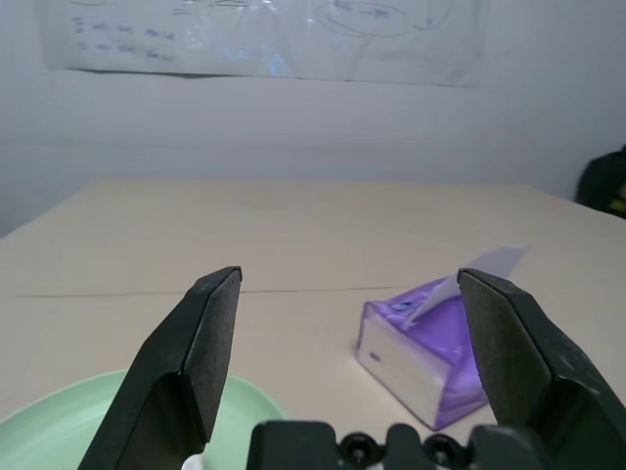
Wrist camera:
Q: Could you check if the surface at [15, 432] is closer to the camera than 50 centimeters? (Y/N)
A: Y
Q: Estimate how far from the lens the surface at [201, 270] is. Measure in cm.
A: 49 centimeters
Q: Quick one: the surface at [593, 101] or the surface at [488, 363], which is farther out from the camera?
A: the surface at [593, 101]
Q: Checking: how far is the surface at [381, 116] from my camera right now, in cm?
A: 140 centimeters
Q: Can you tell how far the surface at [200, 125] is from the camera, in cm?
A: 133 centimeters
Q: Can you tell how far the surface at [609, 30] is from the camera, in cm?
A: 140 centimeters
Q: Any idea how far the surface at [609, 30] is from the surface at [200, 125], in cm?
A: 152 centimeters
